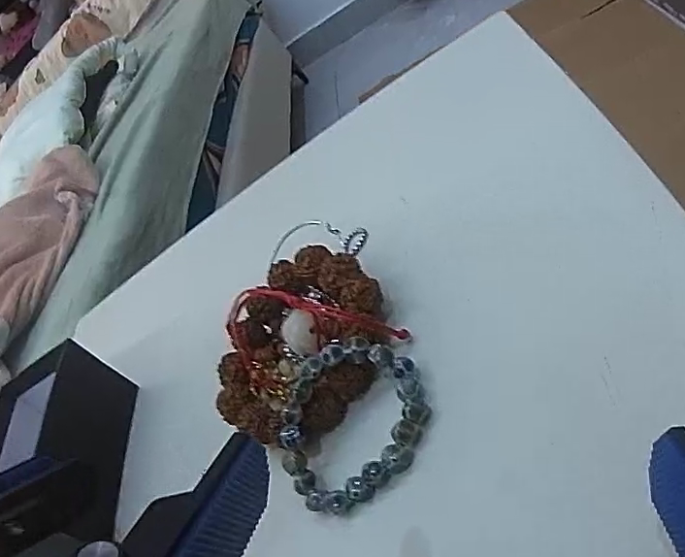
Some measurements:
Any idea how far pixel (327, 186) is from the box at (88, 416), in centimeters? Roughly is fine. 20 cm
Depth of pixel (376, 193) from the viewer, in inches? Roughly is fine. 13 in
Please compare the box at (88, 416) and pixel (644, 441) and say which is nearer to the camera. Pixel (644, 441)
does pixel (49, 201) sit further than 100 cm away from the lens No
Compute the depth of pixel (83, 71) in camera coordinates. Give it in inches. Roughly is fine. 42 in
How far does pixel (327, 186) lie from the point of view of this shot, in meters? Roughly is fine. 0.37 m
